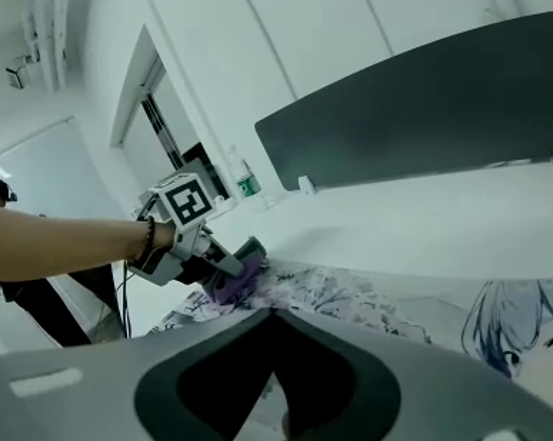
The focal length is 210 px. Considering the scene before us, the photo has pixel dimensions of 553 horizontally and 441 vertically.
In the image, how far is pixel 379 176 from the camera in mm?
466

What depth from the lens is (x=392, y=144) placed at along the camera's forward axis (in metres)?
0.403

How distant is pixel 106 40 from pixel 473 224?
84.41 inches

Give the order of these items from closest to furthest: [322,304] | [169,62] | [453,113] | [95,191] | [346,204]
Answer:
[322,304] → [453,113] → [346,204] → [169,62] → [95,191]

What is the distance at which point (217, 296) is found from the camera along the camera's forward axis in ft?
1.106

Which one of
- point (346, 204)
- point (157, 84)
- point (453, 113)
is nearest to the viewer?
point (453, 113)

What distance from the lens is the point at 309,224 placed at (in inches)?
18.50

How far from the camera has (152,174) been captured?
2.079 meters

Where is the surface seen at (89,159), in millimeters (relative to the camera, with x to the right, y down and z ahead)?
(-2322, -721, 2109)

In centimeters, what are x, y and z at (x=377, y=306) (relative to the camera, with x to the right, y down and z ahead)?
(11.5, 9.9, 22.6)

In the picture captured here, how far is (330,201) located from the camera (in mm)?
519

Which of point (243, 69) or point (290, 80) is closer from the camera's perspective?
point (290, 80)

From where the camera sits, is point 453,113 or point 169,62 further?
point 169,62

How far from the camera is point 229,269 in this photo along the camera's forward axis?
0.343 m

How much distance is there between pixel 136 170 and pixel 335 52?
2709mm

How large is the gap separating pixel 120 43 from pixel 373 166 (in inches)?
63.69

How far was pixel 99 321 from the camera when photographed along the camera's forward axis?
86.87 inches

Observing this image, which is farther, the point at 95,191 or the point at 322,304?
the point at 95,191

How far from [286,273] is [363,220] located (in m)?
0.173

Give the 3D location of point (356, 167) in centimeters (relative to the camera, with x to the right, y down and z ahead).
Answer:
(19.2, -12.5, 48.9)

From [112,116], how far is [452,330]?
2502 millimetres

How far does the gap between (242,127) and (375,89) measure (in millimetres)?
556

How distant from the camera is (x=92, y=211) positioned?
217.4 centimetres
